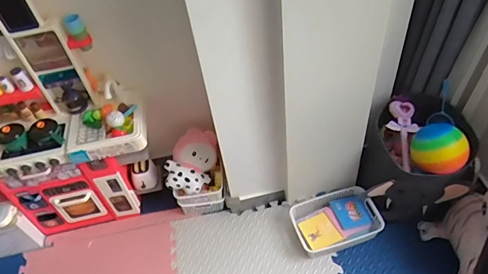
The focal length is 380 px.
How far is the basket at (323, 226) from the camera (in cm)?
138.5
